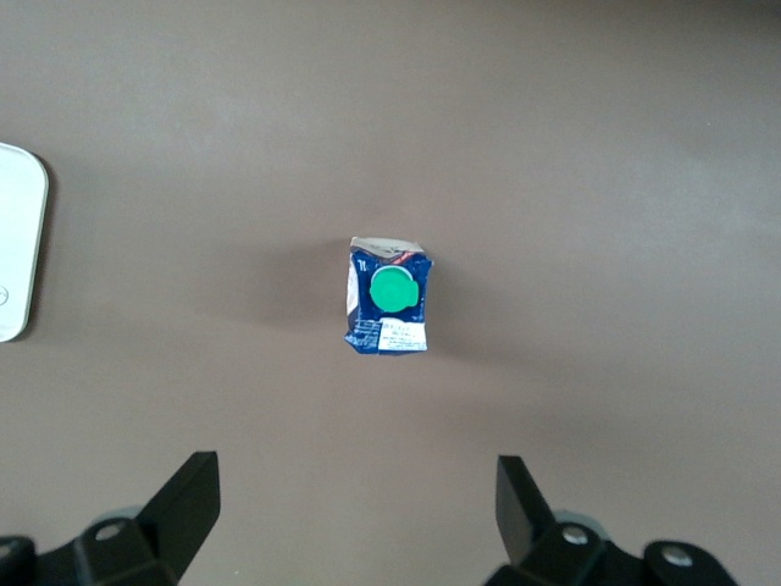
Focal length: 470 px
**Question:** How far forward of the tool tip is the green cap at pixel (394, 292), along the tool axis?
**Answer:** 18.2 cm

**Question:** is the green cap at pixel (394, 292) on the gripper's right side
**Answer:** yes

